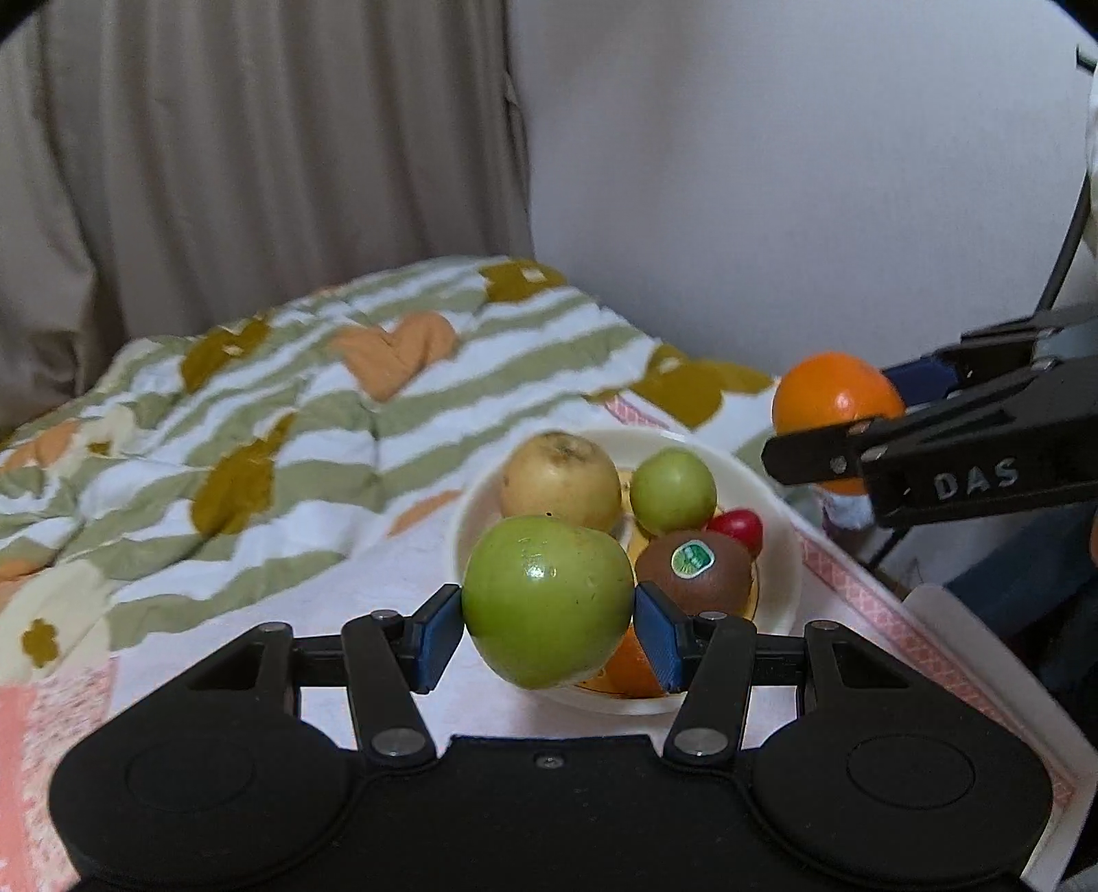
To reach the horizontal middle of the picture, the orange at <832, 388> must slide left.
For the round cream shallow bowl at <626, 444> to get to the orange at <832, 388>, it must be dragged across the image to the right.
direction to move the orange at <832, 388> to reach the green apple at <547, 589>, left or right: left
